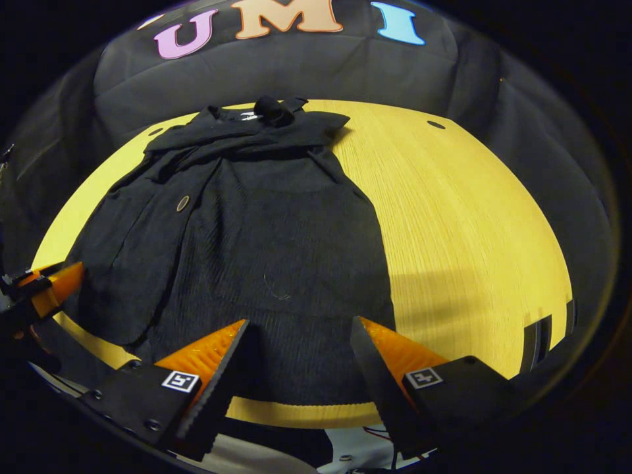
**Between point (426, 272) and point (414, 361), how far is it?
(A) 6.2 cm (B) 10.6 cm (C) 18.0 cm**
(B) 10.6 cm

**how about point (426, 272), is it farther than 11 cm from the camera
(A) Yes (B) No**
(A) Yes

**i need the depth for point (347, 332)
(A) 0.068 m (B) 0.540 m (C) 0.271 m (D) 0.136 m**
(D) 0.136 m

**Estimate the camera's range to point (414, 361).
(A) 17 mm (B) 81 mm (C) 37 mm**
(B) 81 mm

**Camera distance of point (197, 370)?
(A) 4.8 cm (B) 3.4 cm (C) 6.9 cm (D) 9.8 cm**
(C) 6.9 cm

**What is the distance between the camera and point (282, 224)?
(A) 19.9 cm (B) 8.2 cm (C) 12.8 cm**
(A) 19.9 cm

